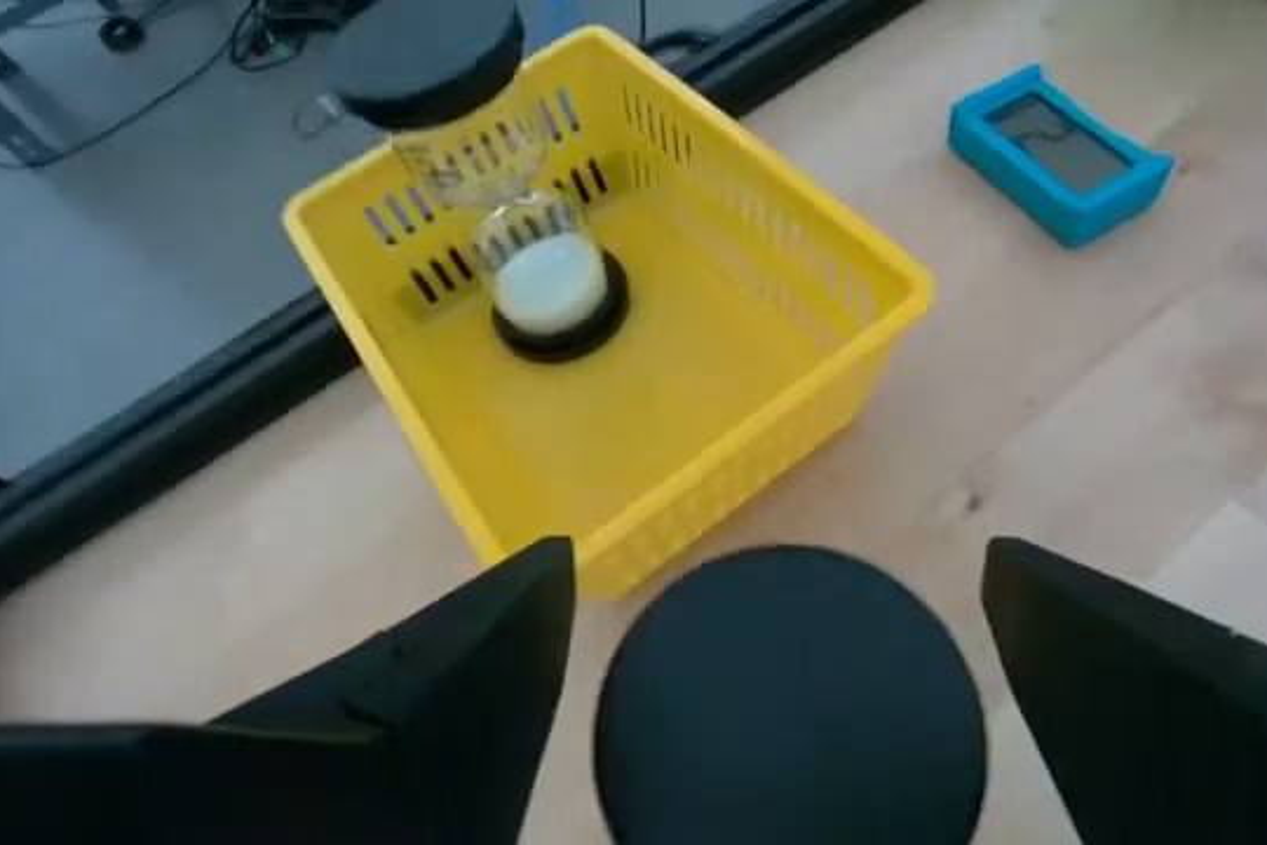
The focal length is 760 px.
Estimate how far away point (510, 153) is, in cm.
18.6
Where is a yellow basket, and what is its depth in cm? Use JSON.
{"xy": [611, 447], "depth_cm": 21.5}
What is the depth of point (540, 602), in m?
0.090
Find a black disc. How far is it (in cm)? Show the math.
Pixel: (782, 646)
Edge pixels: (601, 695), (977, 695)
Span in the image = 977 - 601 = 376 px
Physical span ~ 4.1 cm
Depth = focal length * physical span / span in the image = 760 * 4.1 / 376 = 8.3 cm
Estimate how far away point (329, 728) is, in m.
0.057
